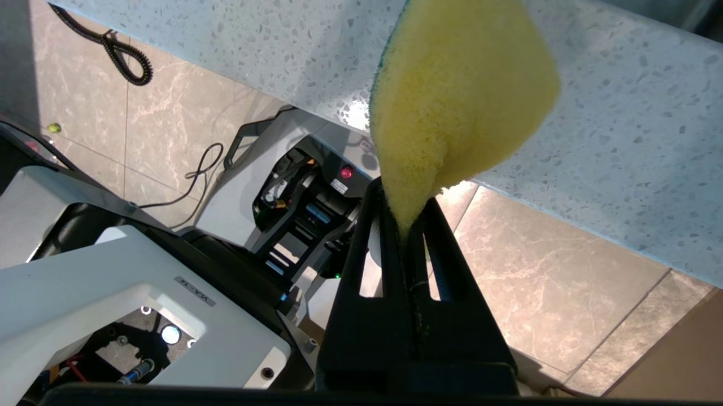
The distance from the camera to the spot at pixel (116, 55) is 122.3 centimetres.
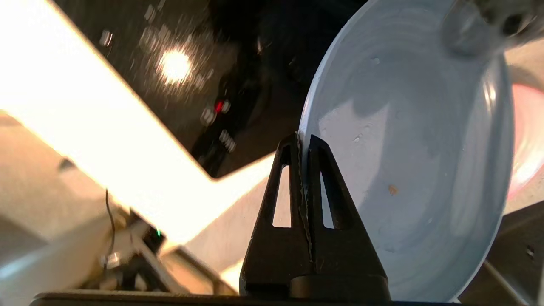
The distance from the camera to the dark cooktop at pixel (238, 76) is 24.4 centimetres.
